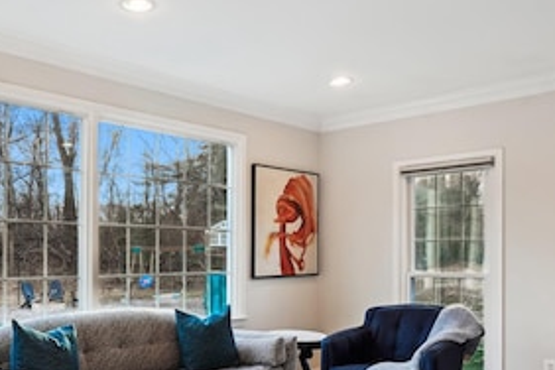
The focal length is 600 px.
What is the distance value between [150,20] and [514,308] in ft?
11.5

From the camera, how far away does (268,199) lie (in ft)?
18.1

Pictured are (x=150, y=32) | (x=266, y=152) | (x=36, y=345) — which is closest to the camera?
(x=36, y=345)

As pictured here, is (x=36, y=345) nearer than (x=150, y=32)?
Yes

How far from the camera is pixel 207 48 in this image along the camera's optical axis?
13.3ft

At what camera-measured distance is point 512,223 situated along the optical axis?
16.7 feet

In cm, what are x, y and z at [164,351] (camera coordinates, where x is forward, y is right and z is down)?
(397, -77, 114)

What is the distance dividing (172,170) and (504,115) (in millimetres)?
2650

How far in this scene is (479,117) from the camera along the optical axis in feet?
17.6

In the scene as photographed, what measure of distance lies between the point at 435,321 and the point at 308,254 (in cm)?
171

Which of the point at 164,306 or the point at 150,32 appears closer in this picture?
the point at 150,32

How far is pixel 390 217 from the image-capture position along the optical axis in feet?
18.6

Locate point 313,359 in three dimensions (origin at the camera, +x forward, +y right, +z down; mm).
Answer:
(5769, 333, 1677)

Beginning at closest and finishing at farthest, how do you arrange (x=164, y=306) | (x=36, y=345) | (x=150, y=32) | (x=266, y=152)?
(x=36, y=345)
(x=150, y=32)
(x=164, y=306)
(x=266, y=152)

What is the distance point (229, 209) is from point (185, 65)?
1.40 meters

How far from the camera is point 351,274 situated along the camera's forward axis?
230 inches

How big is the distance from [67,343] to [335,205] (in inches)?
132

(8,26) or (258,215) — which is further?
(258,215)

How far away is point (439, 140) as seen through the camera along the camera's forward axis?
5.51m

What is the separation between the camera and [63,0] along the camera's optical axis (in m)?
3.19

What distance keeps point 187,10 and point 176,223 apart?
6.09ft

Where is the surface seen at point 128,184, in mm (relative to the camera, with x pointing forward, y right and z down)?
(4394, -1109, -6)

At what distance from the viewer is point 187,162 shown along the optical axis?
4957 millimetres
